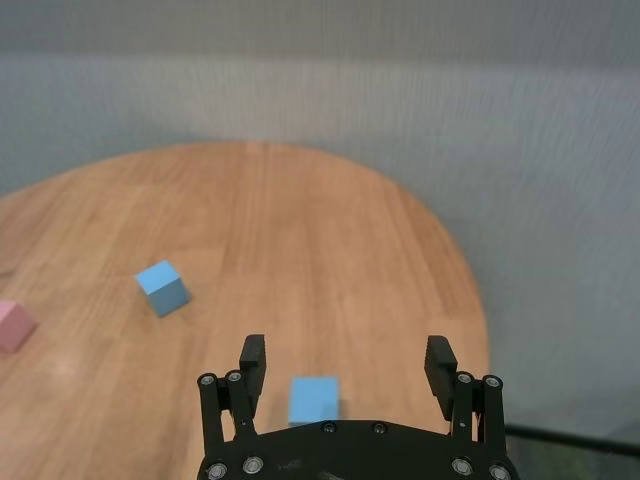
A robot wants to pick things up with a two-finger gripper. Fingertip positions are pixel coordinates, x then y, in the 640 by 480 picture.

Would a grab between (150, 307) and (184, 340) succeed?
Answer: No

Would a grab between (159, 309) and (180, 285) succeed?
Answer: No

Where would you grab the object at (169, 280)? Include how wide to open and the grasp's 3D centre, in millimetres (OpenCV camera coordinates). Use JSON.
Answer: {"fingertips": [[136, 310], [191, 279]], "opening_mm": 53, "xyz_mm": [-138, 47, 350]}

